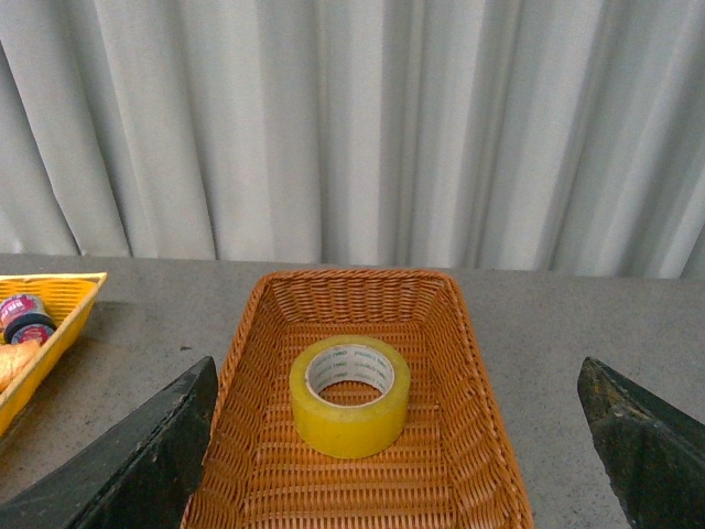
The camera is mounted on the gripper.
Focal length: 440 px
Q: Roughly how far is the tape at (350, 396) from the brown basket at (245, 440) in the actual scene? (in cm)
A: 11.6
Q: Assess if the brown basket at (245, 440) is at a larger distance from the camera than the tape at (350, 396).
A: nope
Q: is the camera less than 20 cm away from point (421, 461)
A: nope
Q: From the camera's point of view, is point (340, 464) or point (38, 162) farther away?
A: point (38, 162)
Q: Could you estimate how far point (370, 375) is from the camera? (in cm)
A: 45.2
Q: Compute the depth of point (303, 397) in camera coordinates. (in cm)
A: 38.0
